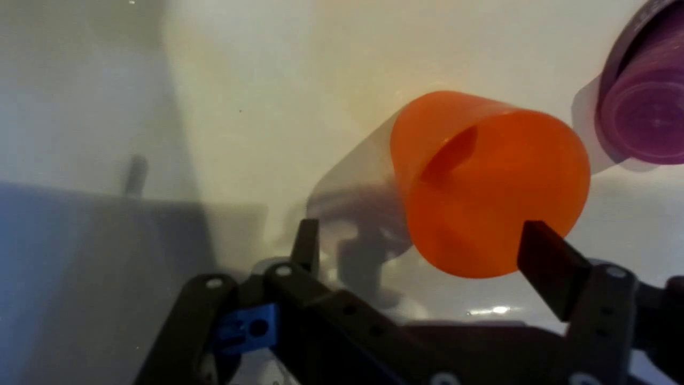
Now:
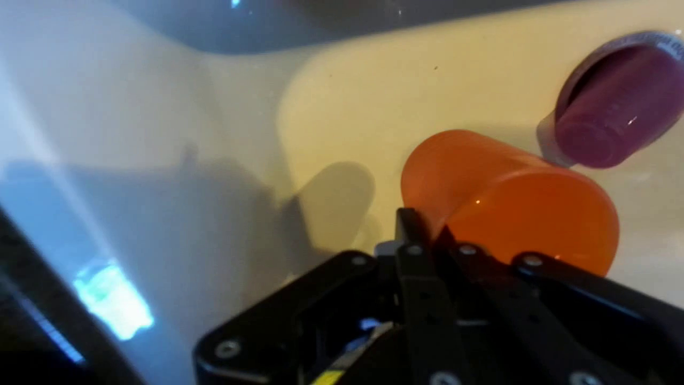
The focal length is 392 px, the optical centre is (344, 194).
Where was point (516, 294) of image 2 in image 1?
on the gripper
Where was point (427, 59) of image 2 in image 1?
out of view
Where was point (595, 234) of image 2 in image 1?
moved
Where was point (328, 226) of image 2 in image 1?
[251, 234]
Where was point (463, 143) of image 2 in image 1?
moved
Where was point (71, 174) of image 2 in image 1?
out of view
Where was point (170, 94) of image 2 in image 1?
out of view
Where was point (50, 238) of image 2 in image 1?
out of view
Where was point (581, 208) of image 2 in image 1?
moved
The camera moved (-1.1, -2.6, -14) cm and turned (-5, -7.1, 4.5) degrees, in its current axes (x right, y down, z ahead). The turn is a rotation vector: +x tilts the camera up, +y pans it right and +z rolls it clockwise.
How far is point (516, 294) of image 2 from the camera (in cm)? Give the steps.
In image 1: it moves with the camera, so can't triangulate
Depth by eye ≈ 9.8 cm
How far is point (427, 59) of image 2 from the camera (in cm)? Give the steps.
In image 1: out of view, so can't triangulate
Depth by eye ≈ 31.4 cm
